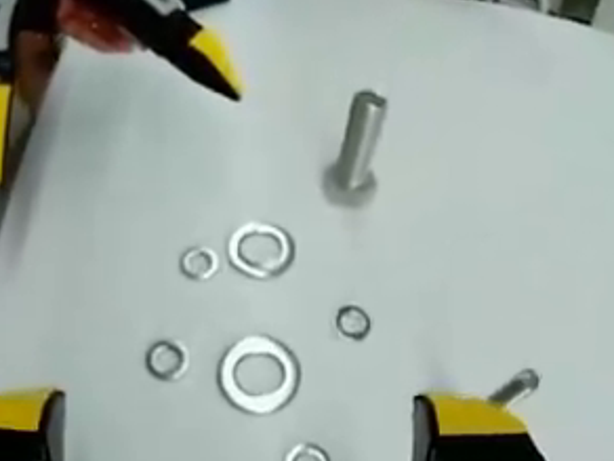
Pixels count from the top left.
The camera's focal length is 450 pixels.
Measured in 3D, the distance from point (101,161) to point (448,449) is 10.1 inches.
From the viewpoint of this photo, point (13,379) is 6.4 inches away.
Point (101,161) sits 10.3 inches from the camera.
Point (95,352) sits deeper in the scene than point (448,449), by 3.7 inches.
